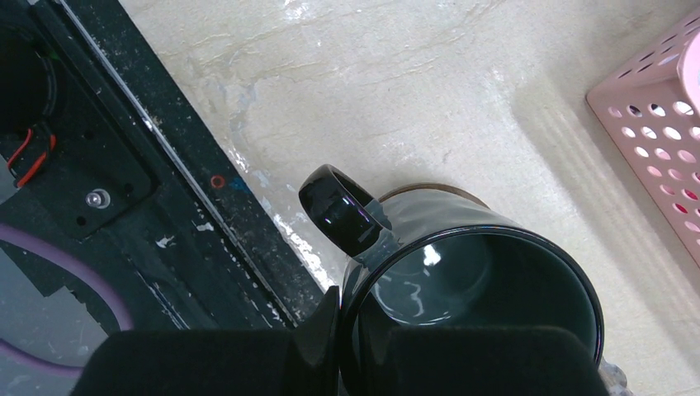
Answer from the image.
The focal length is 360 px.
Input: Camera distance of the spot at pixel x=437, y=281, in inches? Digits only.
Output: 7.0
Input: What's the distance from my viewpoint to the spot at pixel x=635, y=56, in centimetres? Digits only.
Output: 21.9
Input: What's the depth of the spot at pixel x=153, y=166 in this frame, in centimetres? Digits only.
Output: 23.5
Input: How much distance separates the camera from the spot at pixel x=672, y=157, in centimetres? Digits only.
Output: 18.9
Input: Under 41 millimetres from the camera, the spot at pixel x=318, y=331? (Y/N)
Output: N.
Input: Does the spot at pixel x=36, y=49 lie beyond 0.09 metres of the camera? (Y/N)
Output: Y.
